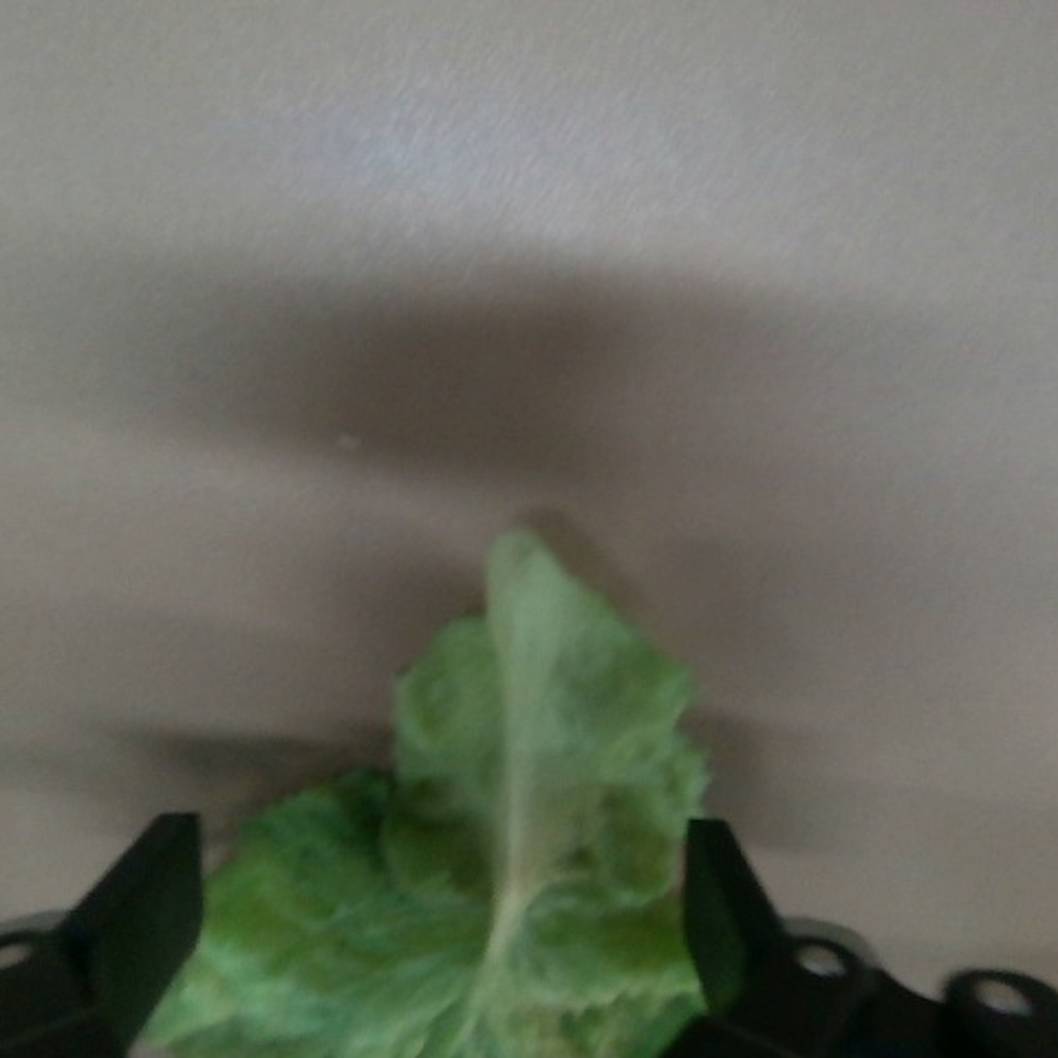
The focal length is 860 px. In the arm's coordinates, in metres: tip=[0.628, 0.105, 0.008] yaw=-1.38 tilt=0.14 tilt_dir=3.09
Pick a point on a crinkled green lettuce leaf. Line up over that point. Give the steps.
Crinkled green lettuce leaf: at (470, 902)
Spot straight below the gripper: (451, 843)
Error right in the picture ≈ 0.004 m
Error up in the picture ≈ -0.010 m
Picture right, in the arm's axes = (cos(yaw), sin(yaw)) = (cos(-1.38), sin(-1.38)) = (0.190, -0.982)
Picture up, in the arm's axes = (-sin(yaw), cos(yaw)) = (0.982, 0.190)
Move = error right × picture right + error up × picture up = 0.004 × (0.190, -0.982) + (-0.010) × (0.982, 0.190) = (-0.009, -0.006) m
New position = tip + move = (0.628, 0.105) + (-0.009, -0.006) = (0.619, 0.099) m
Distance to move = √((-0.009)² + (-0.006)²) = 0.011 m
Lined up already (within 0.02 m)? 0.011 < 0.02, so yes
